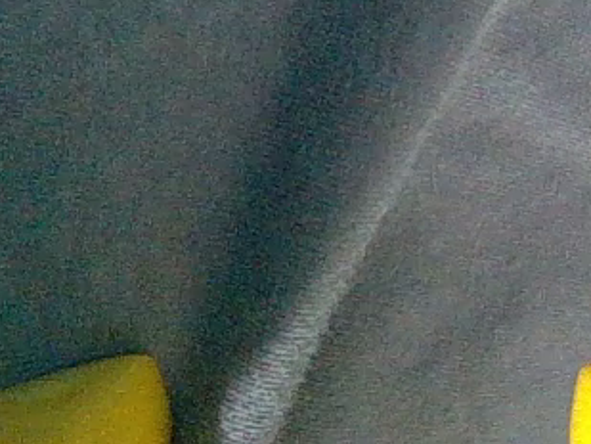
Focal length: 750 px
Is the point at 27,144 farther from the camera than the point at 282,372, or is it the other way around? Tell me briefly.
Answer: The point at 282,372, I'd say.
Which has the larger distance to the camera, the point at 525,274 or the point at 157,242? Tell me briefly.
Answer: I think the point at 525,274.
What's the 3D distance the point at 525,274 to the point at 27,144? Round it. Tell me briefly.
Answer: About 0.08 m, straight-line.
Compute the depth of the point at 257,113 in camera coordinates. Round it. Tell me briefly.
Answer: Roughly 0.09 m.
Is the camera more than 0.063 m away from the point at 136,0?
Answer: yes
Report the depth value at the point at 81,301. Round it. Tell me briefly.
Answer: Its depth is about 0.09 m.
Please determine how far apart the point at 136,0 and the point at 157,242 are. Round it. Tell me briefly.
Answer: Around 0.03 m, point to point.
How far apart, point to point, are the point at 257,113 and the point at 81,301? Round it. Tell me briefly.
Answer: Around 0.03 m.
